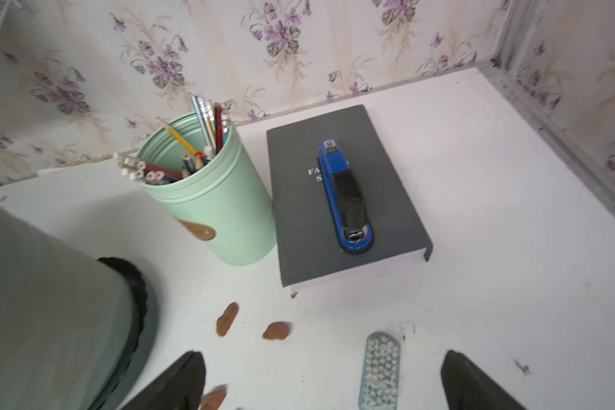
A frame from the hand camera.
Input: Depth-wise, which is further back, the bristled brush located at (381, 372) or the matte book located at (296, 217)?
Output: The matte book.
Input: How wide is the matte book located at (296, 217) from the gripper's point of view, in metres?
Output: 0.170 m.
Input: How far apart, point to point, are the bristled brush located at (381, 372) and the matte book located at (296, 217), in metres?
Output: 0.185 m.
